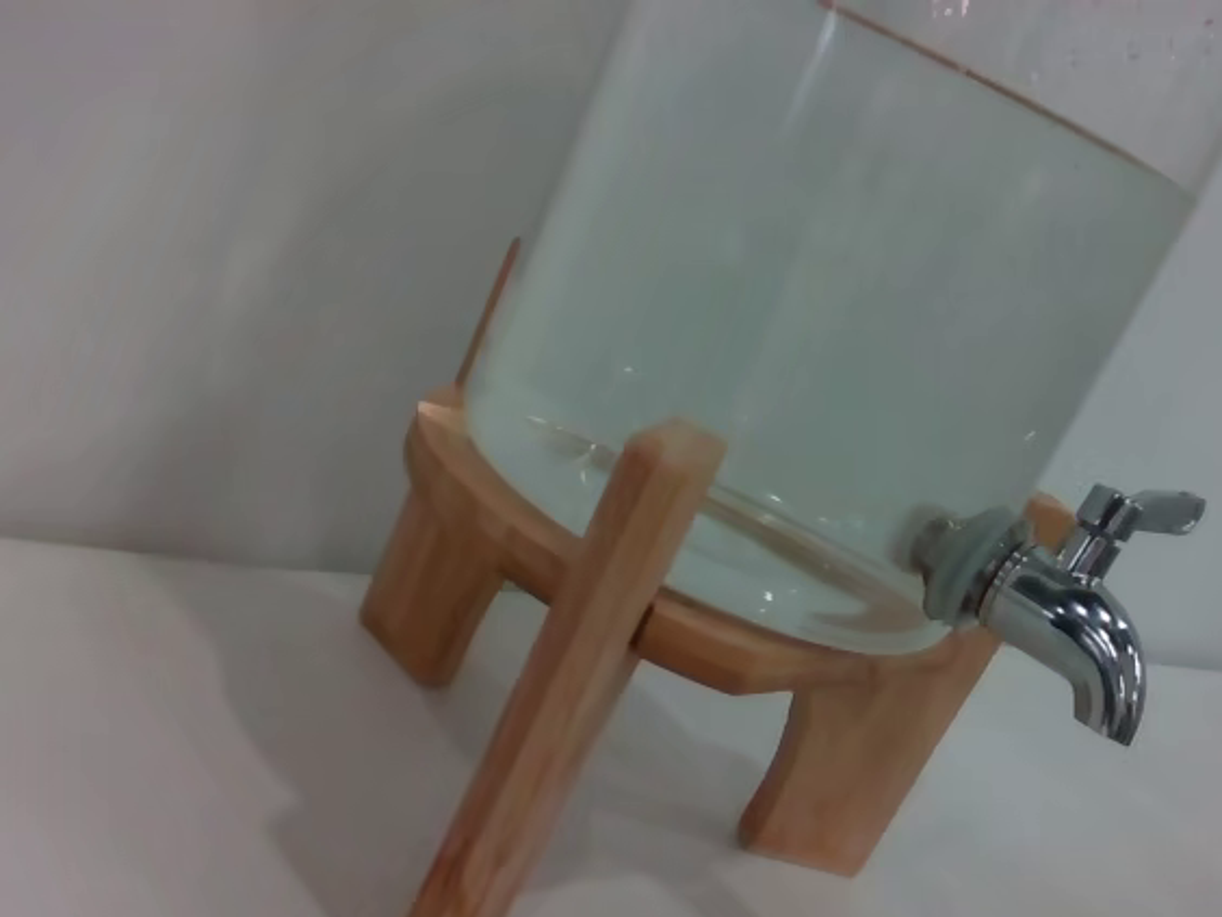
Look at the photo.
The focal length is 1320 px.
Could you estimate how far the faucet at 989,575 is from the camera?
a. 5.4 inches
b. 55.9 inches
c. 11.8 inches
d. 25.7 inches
c
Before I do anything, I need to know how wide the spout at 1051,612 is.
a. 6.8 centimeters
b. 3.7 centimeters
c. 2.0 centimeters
c
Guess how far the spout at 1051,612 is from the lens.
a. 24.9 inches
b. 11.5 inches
b
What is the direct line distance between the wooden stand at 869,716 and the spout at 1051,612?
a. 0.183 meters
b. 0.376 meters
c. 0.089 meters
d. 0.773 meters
c
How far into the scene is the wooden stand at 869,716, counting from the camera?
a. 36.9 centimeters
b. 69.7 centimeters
a
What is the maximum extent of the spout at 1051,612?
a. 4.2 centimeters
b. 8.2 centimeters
a
